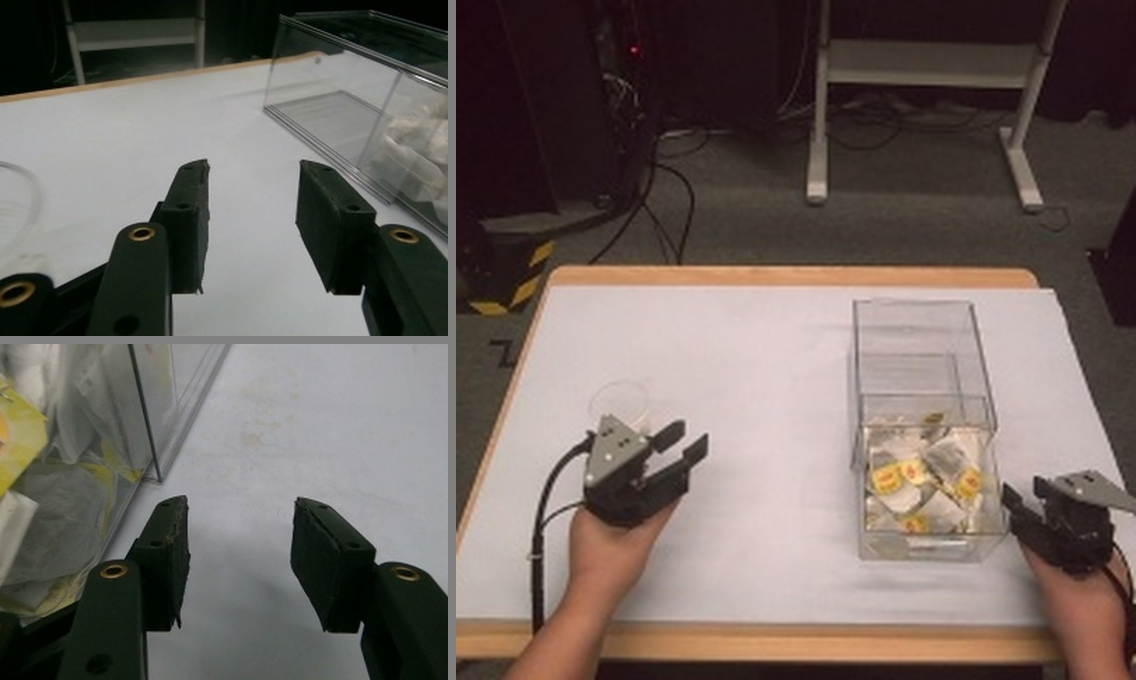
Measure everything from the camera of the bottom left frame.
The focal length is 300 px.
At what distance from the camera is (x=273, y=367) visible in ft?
0.703

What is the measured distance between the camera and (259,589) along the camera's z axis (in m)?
0.119

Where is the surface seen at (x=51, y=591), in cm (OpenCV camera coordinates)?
(-5.9, 2.7, 10.2)

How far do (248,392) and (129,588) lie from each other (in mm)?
165

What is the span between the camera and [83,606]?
0.059 metres

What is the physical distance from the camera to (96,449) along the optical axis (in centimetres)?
10.7

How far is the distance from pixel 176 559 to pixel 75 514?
0.144ft

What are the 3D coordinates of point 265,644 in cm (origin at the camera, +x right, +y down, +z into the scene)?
(1.5, 4.7, 10.8)

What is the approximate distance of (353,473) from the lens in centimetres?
15.5

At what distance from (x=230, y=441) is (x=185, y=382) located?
0.206ft

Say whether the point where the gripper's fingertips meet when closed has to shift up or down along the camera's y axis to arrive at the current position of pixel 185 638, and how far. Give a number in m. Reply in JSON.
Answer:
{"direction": "down", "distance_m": 0.037}

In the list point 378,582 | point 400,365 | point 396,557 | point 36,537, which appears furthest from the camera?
point 400,365

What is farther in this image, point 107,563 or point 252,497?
point 252,497

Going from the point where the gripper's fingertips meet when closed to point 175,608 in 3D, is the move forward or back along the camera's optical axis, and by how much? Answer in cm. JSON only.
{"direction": "back", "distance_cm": 3.3}

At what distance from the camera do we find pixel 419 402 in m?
0.191

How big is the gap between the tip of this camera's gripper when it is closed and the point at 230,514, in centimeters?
2.8

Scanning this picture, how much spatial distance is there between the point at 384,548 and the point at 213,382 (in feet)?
0.478

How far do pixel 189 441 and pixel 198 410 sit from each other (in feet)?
0.091

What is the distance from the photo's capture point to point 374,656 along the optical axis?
0.223ft

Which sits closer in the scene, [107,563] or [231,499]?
[107,563]

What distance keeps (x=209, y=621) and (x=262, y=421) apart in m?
0.118

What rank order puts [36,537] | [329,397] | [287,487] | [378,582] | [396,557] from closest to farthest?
[378,582] → [36,537] → [396,557] → [287,487] → [329,397]

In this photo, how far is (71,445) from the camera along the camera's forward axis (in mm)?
94

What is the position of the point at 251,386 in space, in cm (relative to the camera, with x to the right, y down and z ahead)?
(1.8, -8.2, 20.0)

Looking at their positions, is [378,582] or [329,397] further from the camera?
[329,397]

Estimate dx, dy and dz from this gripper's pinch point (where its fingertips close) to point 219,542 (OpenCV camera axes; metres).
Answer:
(-0.008, 0.004, 0.019)

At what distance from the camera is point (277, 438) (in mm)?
170
